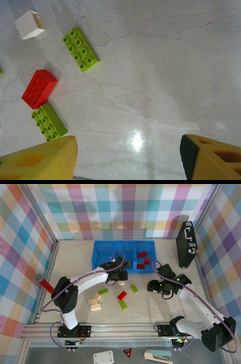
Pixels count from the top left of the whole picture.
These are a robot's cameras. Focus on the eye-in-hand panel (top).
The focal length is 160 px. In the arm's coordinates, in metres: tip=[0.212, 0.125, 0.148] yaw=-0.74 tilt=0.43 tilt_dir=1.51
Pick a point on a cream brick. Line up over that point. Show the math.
Cream brick: at (29, 24)
Where the gripper would land: (155, 96)
Offset right in the image ≈ -0.197 m
Offset up in the image ≈ 0.110 m
Image right, in the arm's axes = (cos(yaw), sin(yaw)) = (cos(-0.74), sin(-0.74)) = (0.738, -0.674)
Image up, in the arm's axes = (-sin(yaw), cos(yaw)) = (0.674, 0.738)
Move = offset right * image right + offset up * image up = -0.197 * (0.738, -0.674) + 0.110 * (0.674, 0.738) = (-0.071, 0.214) m
New position = tip + move = (0.212, 0.125) + (-0.071, 0.214) = (0.141, 0.339) m
Length of the move = sqrt((-0.071)^2 + 0.214^2) = 0.225 m
Lined up to begin with (within 0.02 m)? 0.225 >= 0.02, so no
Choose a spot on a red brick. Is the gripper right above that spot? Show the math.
Red brick: at (38, 88)
Where the gripper would land: (155, 96)
Offset right in the image ≈ -0.187 m
Offset up in the image ≈ 0.008 m
Image right, in the arm's axes = (cos(yaw), sin(yaw)) = (cos(-0.74), sin(-0.74)) = (0.738, -0.674)
Image up, in the arm's axes = (-sin(yaw), cos(yaw)) = (0.674, 0.738)
Move = offset right * image right + offset up * image up = -0.187 * (0.738, -0.674) + 0.008 * (0.674, 0.738) = (-0.133, 0.132) m
New position = tip + move = (0.212, 0.125) + (-0.133, 0.132) = (0.079, 0.257) m
Length of the move = sqrt((-0.133)^2 + 0.132^2) = 0.187 m
Lined up (within 0.02 m)? 0.187 >= 0.02, so no
